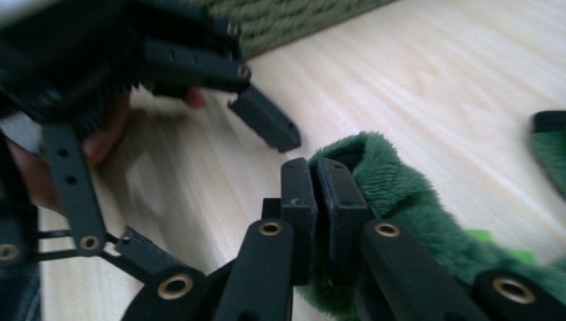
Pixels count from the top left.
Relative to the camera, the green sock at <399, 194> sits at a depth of 9 cm.
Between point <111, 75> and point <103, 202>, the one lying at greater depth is point <103, 202>.
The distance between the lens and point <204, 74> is 14 cm.
